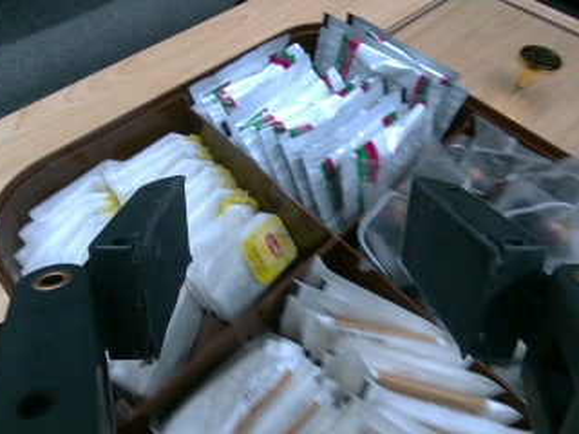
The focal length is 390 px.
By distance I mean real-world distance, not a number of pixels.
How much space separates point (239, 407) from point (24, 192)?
14.6cm

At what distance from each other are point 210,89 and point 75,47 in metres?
1.329

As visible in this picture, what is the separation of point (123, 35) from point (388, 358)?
1491mm

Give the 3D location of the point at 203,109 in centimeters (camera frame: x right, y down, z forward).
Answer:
(-5.1, -6.3, 22.9)

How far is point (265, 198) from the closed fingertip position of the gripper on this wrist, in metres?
0.112

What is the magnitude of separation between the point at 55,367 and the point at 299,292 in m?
0.132

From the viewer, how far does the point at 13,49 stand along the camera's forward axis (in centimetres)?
124.6

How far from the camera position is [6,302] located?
8.34 inches

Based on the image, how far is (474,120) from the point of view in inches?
9.23

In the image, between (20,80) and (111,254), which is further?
(20,80)

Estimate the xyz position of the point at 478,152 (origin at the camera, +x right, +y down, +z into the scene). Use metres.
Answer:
(0.103, -0.035, 0.219)

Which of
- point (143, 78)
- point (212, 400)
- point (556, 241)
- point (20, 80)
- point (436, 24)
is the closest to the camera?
point (212, 400)

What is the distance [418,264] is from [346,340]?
73mm

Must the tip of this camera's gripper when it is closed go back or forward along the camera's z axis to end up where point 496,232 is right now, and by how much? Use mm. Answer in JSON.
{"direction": "back", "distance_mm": 31}

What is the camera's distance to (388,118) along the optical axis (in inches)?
9.11

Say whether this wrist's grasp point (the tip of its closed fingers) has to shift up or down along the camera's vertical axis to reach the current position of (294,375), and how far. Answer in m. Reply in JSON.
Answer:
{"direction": "down", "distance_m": 0.063}

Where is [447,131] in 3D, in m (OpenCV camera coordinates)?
(0.098, -0.054, 0.250)

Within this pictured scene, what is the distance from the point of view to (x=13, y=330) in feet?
0.193

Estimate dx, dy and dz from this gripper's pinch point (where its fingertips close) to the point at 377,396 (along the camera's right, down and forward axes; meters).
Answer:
(0.030, 0.068, 0.043)

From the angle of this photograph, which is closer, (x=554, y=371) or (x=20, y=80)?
(x=554, y=371)

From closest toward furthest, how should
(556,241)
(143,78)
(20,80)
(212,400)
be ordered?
(212,400)
(556,241)
(143,78)
(20,80)

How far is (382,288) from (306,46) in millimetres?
184

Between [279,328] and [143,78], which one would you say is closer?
[279,328]

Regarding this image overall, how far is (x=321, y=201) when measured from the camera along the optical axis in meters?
0.219

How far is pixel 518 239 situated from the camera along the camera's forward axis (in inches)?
3.05

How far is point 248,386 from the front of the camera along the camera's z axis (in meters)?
0.157

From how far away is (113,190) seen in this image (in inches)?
8.43
